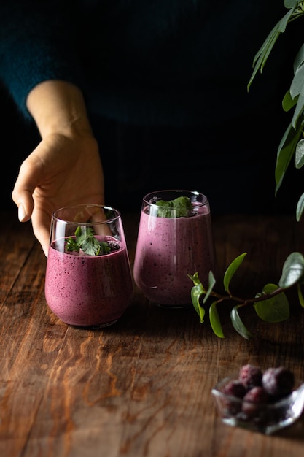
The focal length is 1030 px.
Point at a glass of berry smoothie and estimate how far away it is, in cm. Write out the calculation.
Position in the image: (88, 266)
Edge pixels: (85, 206), (90, 327)
Apparent size = sqrt((90 - 85)^2 + (327 - 206)^2) = 121 px
True size ≈ 11.5 cm
Distance = focal length * true size / apparent size = 1030 * 11.5 / 121 = 97.9 cm
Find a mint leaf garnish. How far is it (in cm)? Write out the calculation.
Position in the image: (87, 242)
Edge pixels: (68, 238), (110, 249)
Apparent size = sqrt((110 - 68)^2 + (249 - 238)^2) = 43 px
True size ≈ 4.1 cm
Distance = focal length * true size / apparent size = 1030 * 4.1 / 43 = 98.2 cm
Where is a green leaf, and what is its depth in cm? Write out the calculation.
Position in the image: (270, 44)
Edge pixels: (247, 89), (296, 4)
Apparent size = sqrt((296 - 247)^2 + (89 - 4)^2) = 98 px
True size ≈ 8.9 cm
Distance = focal length * true size / apparent size = 1030 * 8.9 / 98 = 93.5 cm
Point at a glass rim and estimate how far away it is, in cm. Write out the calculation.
Position in the image: (86, 206)
Edge pixels: (52, 214), (120, 213)
Apparent size = sqrt((120 - 52)^2 + (214 - 213)^2) = 68 px
True size ≈ 6.7 cm
Distance = focal length * true size / apparent size = 1030 * 6.7 / 68 = 101.5 cm
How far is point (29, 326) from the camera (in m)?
0.993
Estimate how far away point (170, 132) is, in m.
1.434
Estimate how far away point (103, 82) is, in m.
1.381
